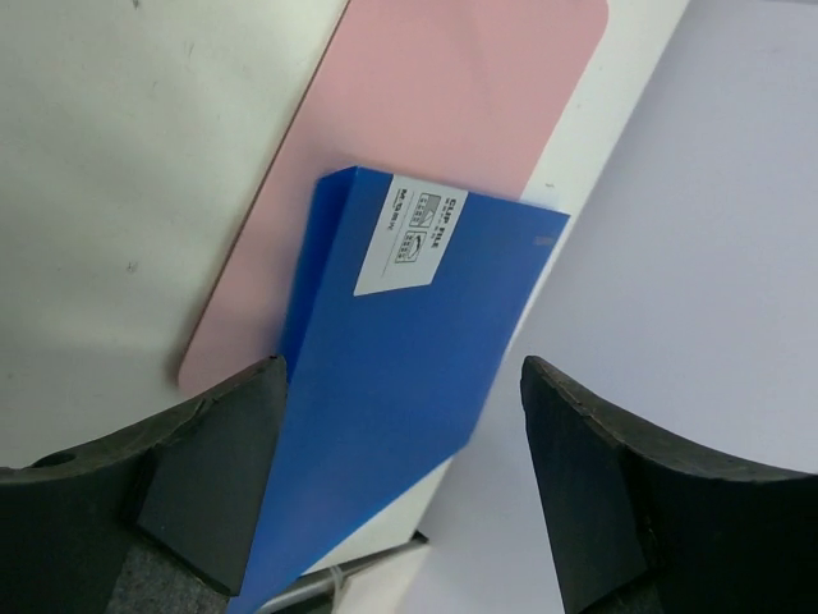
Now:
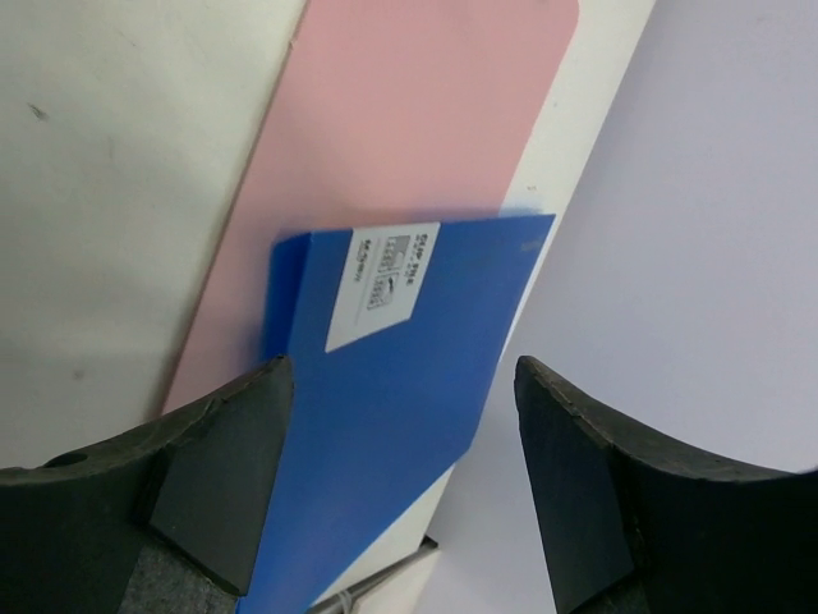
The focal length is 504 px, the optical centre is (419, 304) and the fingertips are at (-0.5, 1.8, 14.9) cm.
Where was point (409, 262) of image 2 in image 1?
[436, 224]
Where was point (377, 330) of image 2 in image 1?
[401, 288]
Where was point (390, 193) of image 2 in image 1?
[425, 155]
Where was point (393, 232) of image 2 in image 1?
[427, 188]
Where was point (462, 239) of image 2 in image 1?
[485, 215]
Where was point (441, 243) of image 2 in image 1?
[467, 213]
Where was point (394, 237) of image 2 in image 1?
[427, 193]
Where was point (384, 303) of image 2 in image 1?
[410, 261]
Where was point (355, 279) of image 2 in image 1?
[389, 227]
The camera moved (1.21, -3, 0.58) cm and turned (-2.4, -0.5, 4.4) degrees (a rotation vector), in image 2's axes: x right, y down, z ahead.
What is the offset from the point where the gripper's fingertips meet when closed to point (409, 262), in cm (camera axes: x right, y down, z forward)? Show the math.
In image 1: (436, 224)
Lens distortion: small
Corrected for the turn = (436, 224) rotated by (2.4, 0.5, -4.4) degrees = (433, 201)
Parallax in y = 201 − 262 = -61 px
Pixels from centre = 201 − 304 = -103 px
Depth = (focal length × move down − pixels from centre × move ahead) / parallax = (504 × (-3) − (-103) × 0.58) / (-61) = (-1512 − (-59.74)) / (-61) = -1452.26 / (-61) = 23.8 cm
Right of the camera = (x − centre x) × depth / focal length = (409 − 419) × 23.8 / 504 = -0.5 cm
Down from the camera = (y − centre y) × depth / focal length = (262 − 304) × 23.8 / 504 = -2.0 cm
From the fingertips = (right, down, depth) − fingertips = (-0.5, -2.0, 23.8) − (-0.5, 1.8, 14.9) = (0.0, -3.8, 8.9) cm
Would the fingertips close on that exact spot? no
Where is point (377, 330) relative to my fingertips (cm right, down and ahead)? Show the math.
In image 1: (401, 288)
Lens distortion: small
Corrected for the turn = (401, 288) rotated by (2.4, 0.5, -4.4) degrees = (403, 268)
Parallax in y = 268 − 330 = -62 px
Pixels from centre = 268 − 304 = -36 px
Depth = (focal length × move down − pixels from centre × move ahead) / parallax = (504 × (-3) − (-36) × 0.58) / (-62) = (-1512 − (-20.88)) / (-62) = -1491.12 / (-62) = 24.1 cm
Right of the camera = (x − centre x) × depth / focal length = (377 − 419) × 24.1 / 504 = -2.0 cm
Down from the camera = (y − centre y) × depth / focal length = (330 − 304) × 24.1 / 504 = 1.2 cm
From the fingertips = (right, down, depth) − fingertips = (-2.0, 1.2, 24.1) − (-0.5, 1.8, 14.9) = (-1.5, -0.6, 9.2) cm
Would the fingertips close on that exact spot? no
